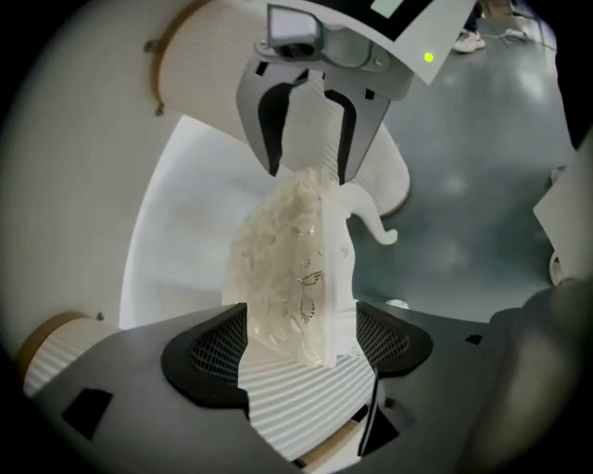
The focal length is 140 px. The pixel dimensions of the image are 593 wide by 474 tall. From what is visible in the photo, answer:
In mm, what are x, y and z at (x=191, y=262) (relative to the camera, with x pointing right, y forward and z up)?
(-377, 411, -90)

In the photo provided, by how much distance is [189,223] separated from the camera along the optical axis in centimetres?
41.1

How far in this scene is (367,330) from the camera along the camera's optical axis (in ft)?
0.225

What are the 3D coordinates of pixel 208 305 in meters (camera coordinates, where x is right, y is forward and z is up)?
(-0.336, 0.433, -0.257)

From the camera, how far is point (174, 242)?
37.9cm

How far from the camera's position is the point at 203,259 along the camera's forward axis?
437 millimetres

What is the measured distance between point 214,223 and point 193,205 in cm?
10.1

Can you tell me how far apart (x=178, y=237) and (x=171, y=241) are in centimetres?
2.5

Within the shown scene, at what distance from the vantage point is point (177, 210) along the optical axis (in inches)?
15.11

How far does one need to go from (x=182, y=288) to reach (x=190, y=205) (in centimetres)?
29.1

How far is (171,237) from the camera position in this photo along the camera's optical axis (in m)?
0.373

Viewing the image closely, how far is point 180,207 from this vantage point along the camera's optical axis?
1.276 ft

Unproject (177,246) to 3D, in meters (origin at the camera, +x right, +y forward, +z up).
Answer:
(-0.414, 0.384, -0.035)

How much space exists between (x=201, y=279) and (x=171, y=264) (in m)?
0.115

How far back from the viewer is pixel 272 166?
0.403 ft

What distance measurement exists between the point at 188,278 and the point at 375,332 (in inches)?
21.84

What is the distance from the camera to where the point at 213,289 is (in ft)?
1.475
